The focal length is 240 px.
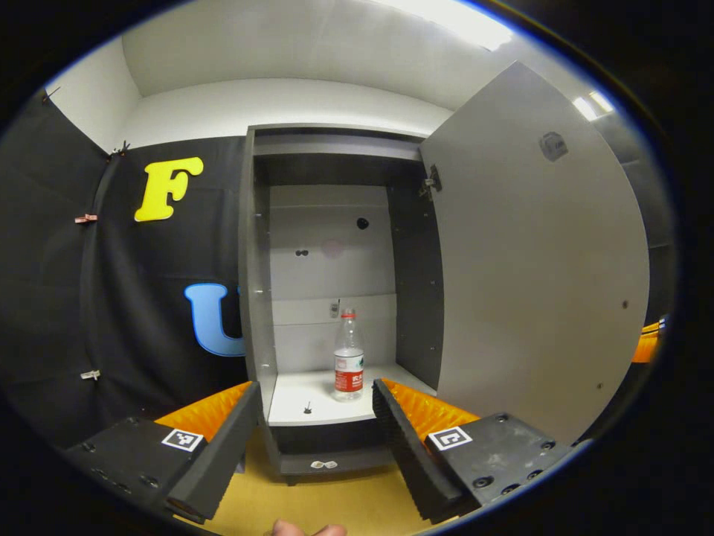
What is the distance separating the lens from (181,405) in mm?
588

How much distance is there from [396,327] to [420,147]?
0.55m

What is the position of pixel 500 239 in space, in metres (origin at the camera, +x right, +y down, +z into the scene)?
(0.214, -0.046, 0.302)

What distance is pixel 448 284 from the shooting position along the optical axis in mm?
430

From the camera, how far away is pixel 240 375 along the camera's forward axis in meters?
0.70

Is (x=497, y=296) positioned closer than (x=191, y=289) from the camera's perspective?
Yes

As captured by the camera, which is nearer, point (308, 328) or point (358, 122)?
point (308, 328)

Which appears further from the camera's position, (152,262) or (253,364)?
(152,262)

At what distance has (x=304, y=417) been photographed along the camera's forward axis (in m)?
0.36

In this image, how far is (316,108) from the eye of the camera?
963mm

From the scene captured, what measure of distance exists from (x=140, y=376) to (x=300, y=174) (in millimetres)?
1021

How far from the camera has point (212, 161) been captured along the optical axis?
75.5cm

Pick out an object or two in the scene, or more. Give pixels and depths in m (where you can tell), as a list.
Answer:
- bottle (349, 357): 0.447 m
- cabinet (257, 252)
- small dark peg (308, 408): 0.394 m

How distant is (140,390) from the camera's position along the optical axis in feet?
1.71

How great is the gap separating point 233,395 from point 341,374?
368mm

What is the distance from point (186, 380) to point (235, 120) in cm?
131.5

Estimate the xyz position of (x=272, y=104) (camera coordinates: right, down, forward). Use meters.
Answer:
(-0.378, -0.958, 0.887)

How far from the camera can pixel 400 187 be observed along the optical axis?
0.62m
